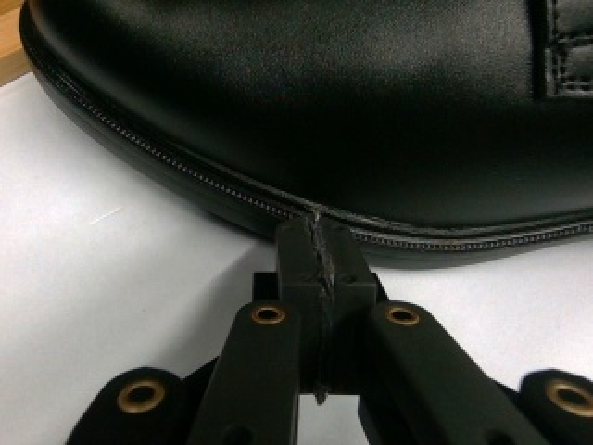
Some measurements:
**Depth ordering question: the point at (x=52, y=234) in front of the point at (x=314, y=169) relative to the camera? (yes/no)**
no

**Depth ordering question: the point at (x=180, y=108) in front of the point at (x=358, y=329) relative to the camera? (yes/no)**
no

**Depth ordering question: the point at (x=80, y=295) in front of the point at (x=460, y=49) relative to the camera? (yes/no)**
no

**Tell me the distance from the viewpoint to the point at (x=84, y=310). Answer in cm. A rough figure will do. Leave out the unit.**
12

